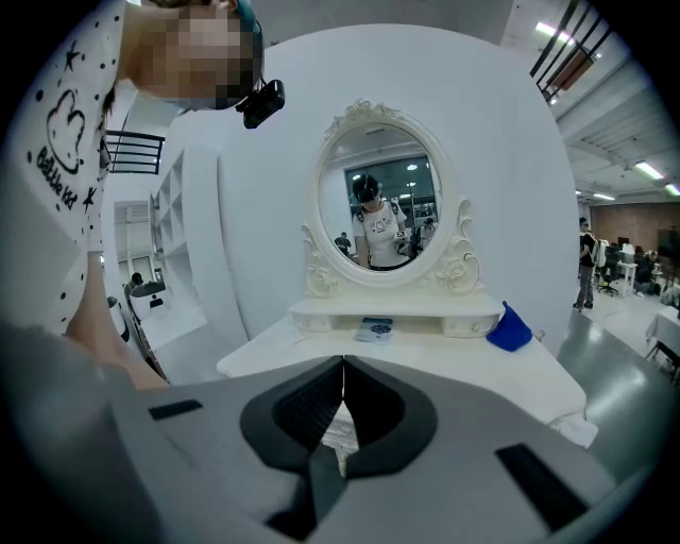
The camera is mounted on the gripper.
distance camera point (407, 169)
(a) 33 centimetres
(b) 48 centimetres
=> (b)
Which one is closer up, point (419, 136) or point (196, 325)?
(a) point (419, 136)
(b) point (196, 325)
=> (a)
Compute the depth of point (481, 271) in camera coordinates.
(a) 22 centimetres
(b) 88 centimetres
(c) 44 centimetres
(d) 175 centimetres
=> (c)
